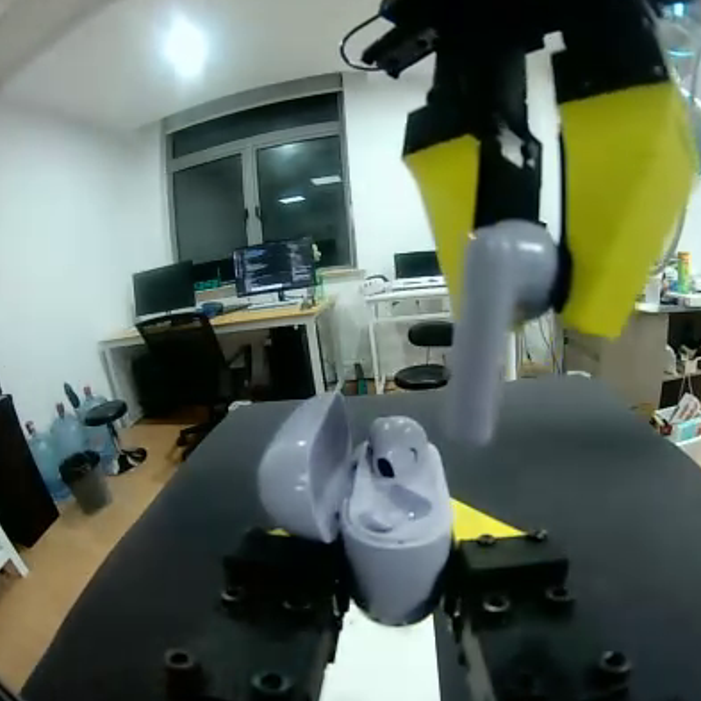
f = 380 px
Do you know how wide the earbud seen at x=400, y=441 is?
1.4 cm.

